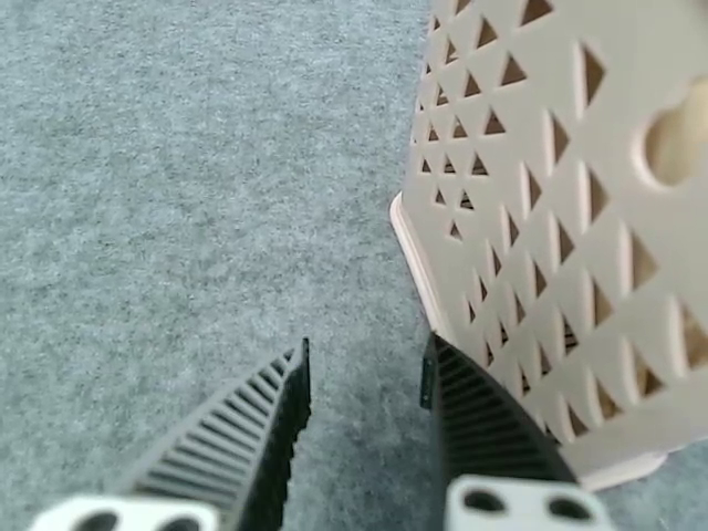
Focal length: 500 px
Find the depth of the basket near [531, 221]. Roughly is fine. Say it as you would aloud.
Eleven centimetres
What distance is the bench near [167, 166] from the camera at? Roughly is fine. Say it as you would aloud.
Twenty-one centimetres
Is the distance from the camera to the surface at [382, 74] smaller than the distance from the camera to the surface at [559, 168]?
No
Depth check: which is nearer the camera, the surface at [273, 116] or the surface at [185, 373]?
The surface at [185, 373]
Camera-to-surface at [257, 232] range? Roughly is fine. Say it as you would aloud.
Twenty centimetres
